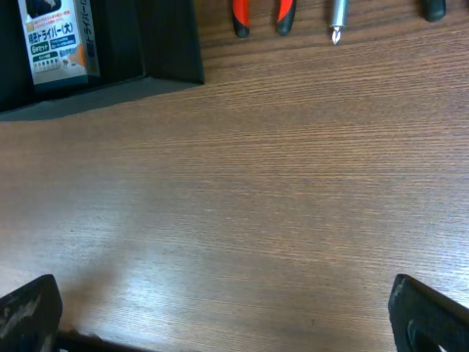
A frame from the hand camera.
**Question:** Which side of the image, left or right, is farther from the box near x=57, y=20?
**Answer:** Right.

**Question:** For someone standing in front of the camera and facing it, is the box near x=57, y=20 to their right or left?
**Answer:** Right.

